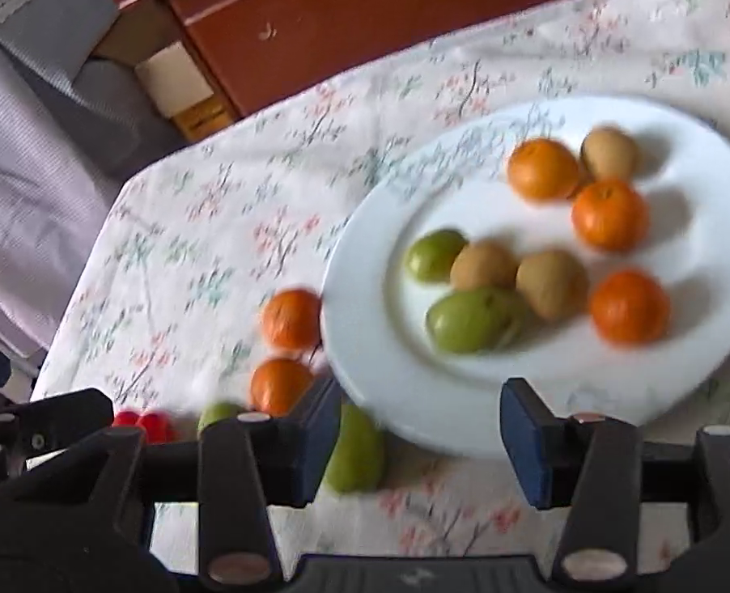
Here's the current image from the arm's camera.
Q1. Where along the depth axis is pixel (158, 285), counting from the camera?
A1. About 396 mm.

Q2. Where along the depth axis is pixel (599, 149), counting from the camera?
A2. About 251 mm.

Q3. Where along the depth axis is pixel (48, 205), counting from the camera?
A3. About 617 mm.

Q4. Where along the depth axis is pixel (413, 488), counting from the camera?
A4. About 221 mm.

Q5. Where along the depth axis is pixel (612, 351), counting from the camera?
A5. About 210 mm.

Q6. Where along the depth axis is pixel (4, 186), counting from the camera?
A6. About 588 mm.

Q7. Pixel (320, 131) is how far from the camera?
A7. About 421 mm.

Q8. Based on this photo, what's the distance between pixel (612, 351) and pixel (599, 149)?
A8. About 97 mm.

